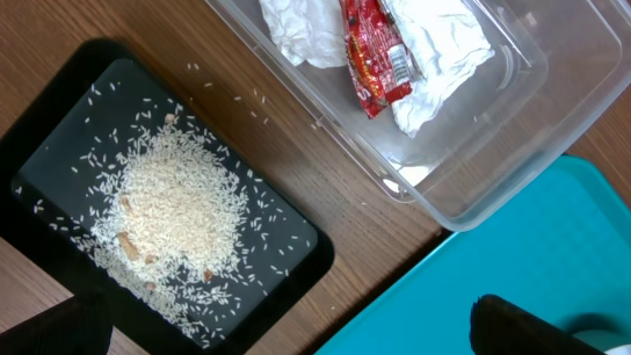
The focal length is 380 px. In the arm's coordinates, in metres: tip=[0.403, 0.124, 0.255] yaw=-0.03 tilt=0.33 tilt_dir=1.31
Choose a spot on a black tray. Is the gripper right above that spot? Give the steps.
Black tray: at (22, 175)
Going straight down, the gripper lands at: (270, 173)
Offset right in the picture ≈ -0.225 m
Offset up in the picture ≈ -0.002 m
Picture right, in the arm's axes = (cos(yaw), sin(yaw)) = (cos(-0.03), sin(-0.03)) = (1.000, -0.030)
Picture up, in the arm's axes = (-sin(yaw), cos(yaw)) = (0.030, 1.000)
Move = offset right × picture right + offset up × picture up = -0.225 × (1.000, -0.030) + (-0.002) × (0.030, 1.000) = (-0.225, 0.005) m
Target = tip + move = (0.403, 0.124) + (-0.225, 0.005) = (0.178, 0.129) m
Distance to move = √((-0.225)² + 0.005²) = 0.225 m
Lined up (within 0.02 m)? 0.225 ≥ 0.02, so no
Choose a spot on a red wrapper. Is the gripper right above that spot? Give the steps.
Red wrapper: at (381, 65)
Going straight down, the gripper lands at: (270, 173)
Offset right in the picture ≈ 0.092 m
Offset up in the picture ≈ 0.096 m
Picture right, in the arm's axes = (cos(yaw), sin(yaw)) = (cos(-0.03), sin(-0.03)) = (1.000, -0.030)
Picture up, in the arm's axes = (-sin(yaw), cos(yaw)) = (0.030, 1.000)
Move = offset right × picture right + offset up × picture up = 0.092 × (1.000, -0.030) + 0.096 × (0.030, 1.000) = (0.095, 0.093) m
Target = tip + move = (0.403, 0.124) + (0.095, 0.093) = (0.498, 0.217) m
Distance to move = √(0.095² + 0.093²) = 0.133 m
Lined up (within 0.02 m)? 0.133 ≥ 0.02, so no
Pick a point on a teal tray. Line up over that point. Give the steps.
Teal tray: at (561, 254)
Going straight down, the gripper lands at: (270, 173)
Offset right in the picture ≈ 0.299 m
Offset up in the picture ≈ -0.083 m
Picture right, in the arm's axes = (cos(yaw), sin(yaw)) = (cos(-0.03), sin(-0.03)) = (1.000, -0.030)
Picture up, in the arm's axes = (-sin(yaw), cos(yaw)) = (0.030, 1.000)
Move = offset right × picture right + offset up × picture up = 0.299 × (1.000, -0.030) + (-0.083) × (0.030, 1.000) = (0.297, -0.092) m
Target = tip + move = (0.403, 0.124) + (0.297, -0.092) = (0.700, 0.032) m
Distance to move = √(0.297² + (-0.092)²) = 0.311 m
Lined up before the move (within 0.02 m)? 0.311 ≥ 0.02, so no
